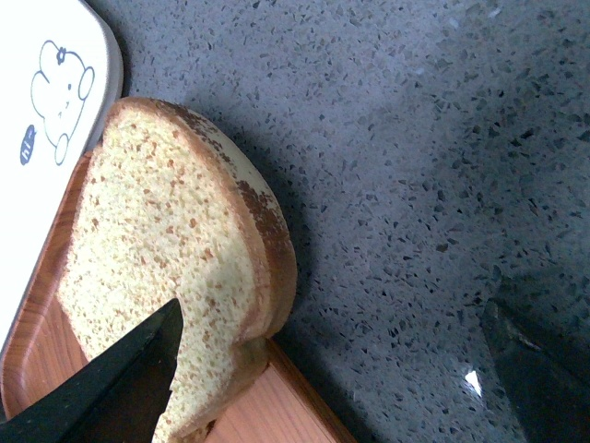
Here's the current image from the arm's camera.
**How far must I translate sideways so my jaws align with the slice at x=179, y=219?**
1.8in left

**Along the gripper's forward direction, how far do the fingertips have left to the slice at x=179, y=219?**
about 1.1in

**How should I move, left or right, to get my gripper in line with the wooden tray at x=281, y=410?**
left

**tcp to the wooden tray at x=281, y=410 along the approach axis, how far**
about 0.3in

